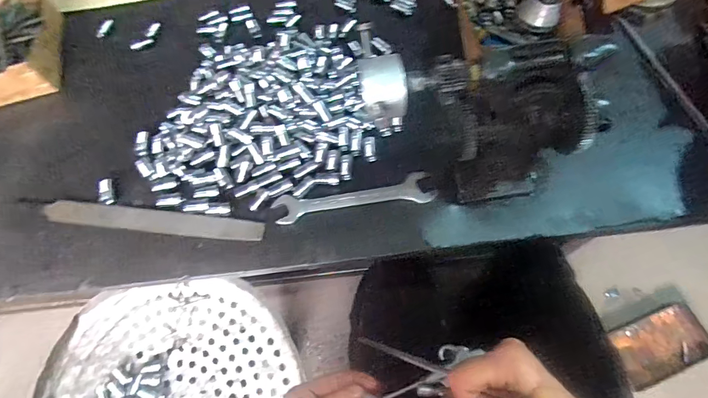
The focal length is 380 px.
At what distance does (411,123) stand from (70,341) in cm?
60.1

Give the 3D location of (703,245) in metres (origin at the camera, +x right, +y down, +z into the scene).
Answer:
(0.796, 0.107, 0.875)

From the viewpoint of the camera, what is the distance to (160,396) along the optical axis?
55.9cm

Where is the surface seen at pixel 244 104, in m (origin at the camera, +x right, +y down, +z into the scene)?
(-0.126, -0.109, 0.443)

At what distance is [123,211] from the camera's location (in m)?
0.436

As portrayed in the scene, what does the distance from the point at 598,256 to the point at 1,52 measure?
1.291 metres

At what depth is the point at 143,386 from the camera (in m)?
0.557

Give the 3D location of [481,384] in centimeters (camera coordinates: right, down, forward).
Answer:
(8.5, 12.4, 25.7)

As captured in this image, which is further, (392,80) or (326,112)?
(326,112)

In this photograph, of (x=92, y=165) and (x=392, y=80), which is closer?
(x=392, y=80)

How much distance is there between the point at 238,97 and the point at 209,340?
14.40 inches

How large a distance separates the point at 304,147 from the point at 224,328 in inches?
12.38

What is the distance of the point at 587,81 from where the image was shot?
34.6 centimetres

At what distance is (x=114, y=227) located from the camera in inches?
16.89

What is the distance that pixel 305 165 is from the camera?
0.444 metres

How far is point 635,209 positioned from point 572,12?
0.249m

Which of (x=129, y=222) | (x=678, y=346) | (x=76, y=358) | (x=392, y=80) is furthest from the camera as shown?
(x=678, y=346)

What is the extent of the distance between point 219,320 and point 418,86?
46.9cm

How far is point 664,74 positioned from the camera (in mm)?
470

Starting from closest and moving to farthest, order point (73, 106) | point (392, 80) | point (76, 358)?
point (392, 80) < point (73, 106) < point (76, 358)

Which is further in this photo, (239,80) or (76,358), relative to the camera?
(76,358)

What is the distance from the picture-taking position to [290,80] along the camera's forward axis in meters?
0.440

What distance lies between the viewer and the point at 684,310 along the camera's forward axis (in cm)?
89.4
